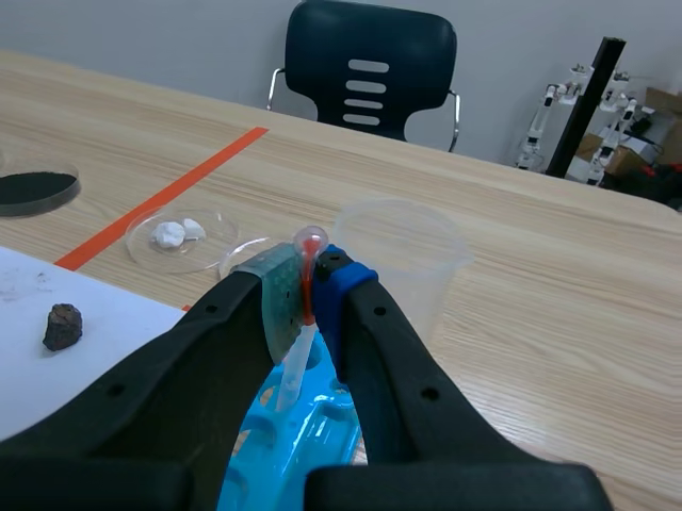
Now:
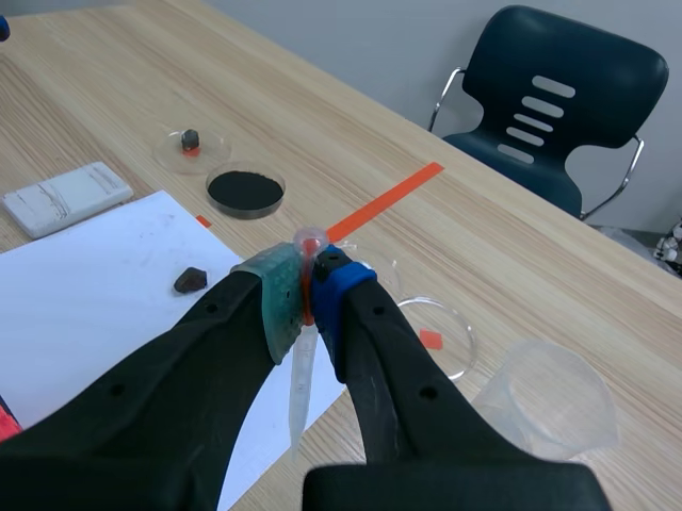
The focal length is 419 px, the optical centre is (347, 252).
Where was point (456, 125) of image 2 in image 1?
hidden
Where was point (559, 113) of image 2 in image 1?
[382, 88]
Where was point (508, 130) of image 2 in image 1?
[345, 117]
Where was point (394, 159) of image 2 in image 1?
[212, 132]
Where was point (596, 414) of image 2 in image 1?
[446, 245]
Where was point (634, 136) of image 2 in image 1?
[449, 92]
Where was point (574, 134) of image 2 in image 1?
[402, 105]
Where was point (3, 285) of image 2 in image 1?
out of view
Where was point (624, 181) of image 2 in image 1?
[455, 132]
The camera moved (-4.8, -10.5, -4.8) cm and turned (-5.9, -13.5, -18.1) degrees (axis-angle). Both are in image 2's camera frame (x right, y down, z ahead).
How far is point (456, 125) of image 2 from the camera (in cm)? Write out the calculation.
Match in image 1: hidden, so can't triangulate
Estimated depth ≈ 133.6 cm
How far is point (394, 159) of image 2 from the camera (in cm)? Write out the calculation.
Match in image 1: (212, 132)
Lens distortion: small
Corrected for the turn = (212, 132) rotated by (5.9, 13.5, 18.1) degrees = (361, 68)
Parallax in y = 68 − 159 = -91 px
Pixels from centre = 68 − 252 = -184 px
Depth = (focal length × move down − pixels from centre × move ahead) ÷ parallax = (419 × (-10.5) − (-184) × (-4.8)) ÷ (-91) = (-4399.5 − 883.2) ÷ (-91) = -5282.7 ÷ (-91) = 58.1 cm
